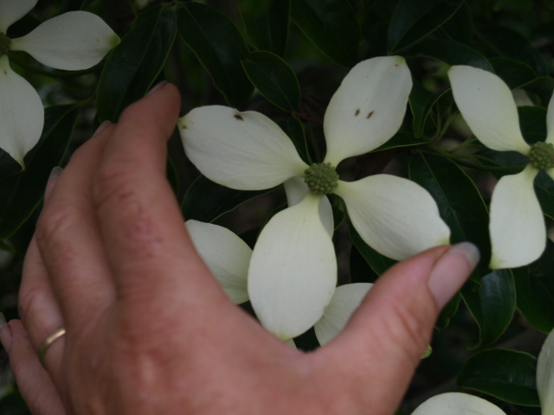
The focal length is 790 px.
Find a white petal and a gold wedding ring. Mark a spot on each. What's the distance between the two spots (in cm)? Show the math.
White petal: at (292, 271), depth ≈ 29.2 cm
Gold wedding ring: at (49, 341), depth ≈ 30.3 cm
Offset across the image ≈ 9.7 cm
Depth offset = 30.3 - 29.2 = 1.1 cm
Total distance = √(offset across the image² + depth offset²) = √(9.7² + 1.1²) = 9.8 cm
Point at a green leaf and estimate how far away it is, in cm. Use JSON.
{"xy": [136, 61], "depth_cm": 34.3}
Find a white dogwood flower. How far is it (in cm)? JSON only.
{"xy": [300, 227], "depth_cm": 30.1}
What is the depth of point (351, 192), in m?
0.31
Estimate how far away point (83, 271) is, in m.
0.29
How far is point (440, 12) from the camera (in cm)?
36.1
